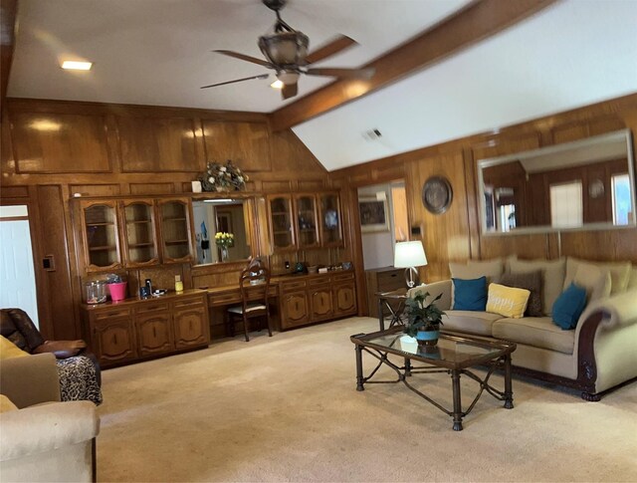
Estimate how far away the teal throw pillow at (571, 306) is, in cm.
369.9
